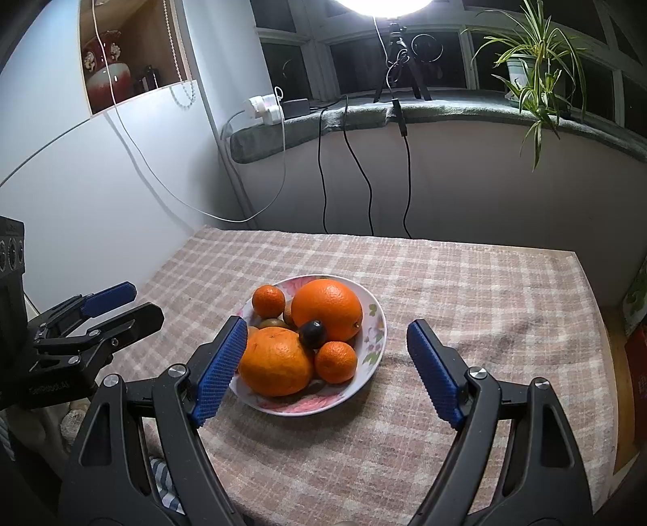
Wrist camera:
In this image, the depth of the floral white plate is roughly 0.24m.
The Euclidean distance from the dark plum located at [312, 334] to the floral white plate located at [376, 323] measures 0.07m.
